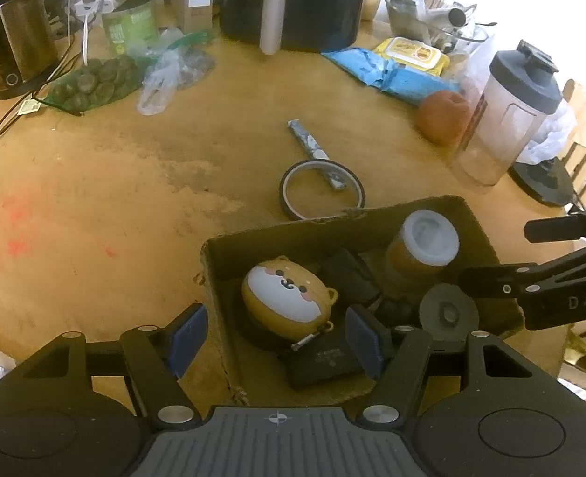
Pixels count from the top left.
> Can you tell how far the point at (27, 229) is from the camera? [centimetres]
30.8 centimetres, roughly.
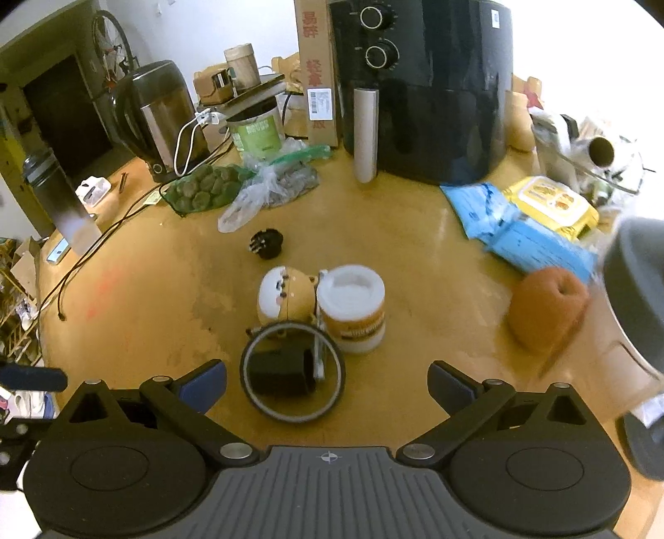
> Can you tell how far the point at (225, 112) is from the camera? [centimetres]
42.2 centimetres, roughly.
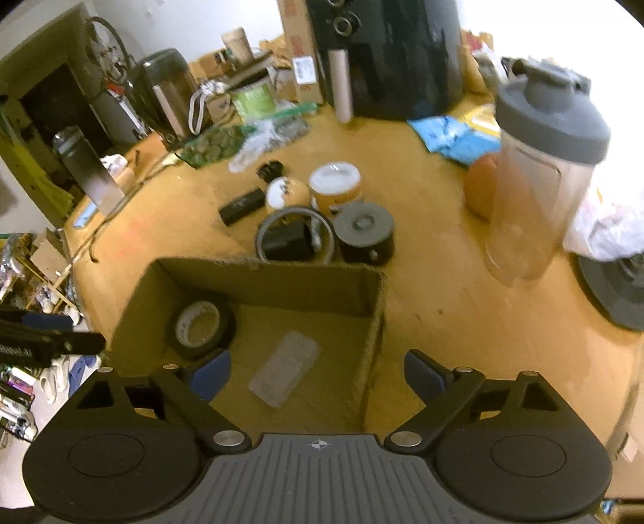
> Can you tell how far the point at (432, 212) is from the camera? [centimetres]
32.9 centimetres, roughly.
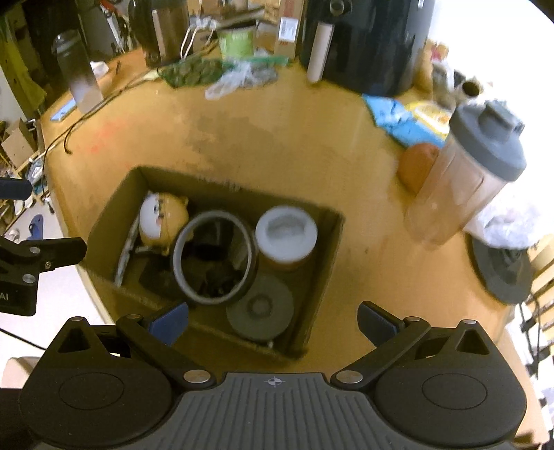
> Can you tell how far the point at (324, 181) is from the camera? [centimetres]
34.4 centimetres, roughly.
